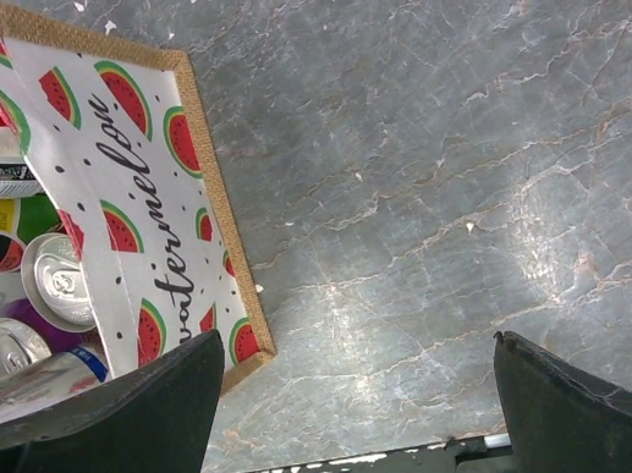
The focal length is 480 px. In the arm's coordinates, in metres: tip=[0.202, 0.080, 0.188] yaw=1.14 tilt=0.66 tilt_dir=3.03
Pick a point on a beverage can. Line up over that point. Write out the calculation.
Beverage can: pixel (51, 271)
Going straight down, the gripper lands at: (422, 251)
Offset right in the picture ~ -0.179 m
Offset up in the picture ~ 0.001 m
Picture right, in the arm's axes = (cos(yaw), sin(yaw)) = (cos(1.14), sin(1.14)) = (0.418, 0.909)
Picture up, in the arm's axes = (-sin(yaw), cos(yaw)) = (-0.909, 0.418)
Move = offset right * picture right + offset up * picture up = -0.179 * (0.418, 0.909) + 0.001 * (-0.909, 0.418) = (-0.076, -0.162) m
New position = tip + move = (0.202, 0.080) + (-0.076, -0.162) = (0.126, -0.082) m
Distance to move = sqrt((-0.076)**2 + (-0.162)**2) = 0.179 m
Lined up before moving (within 0.02 m)? 0.179 >= 0.02, so no
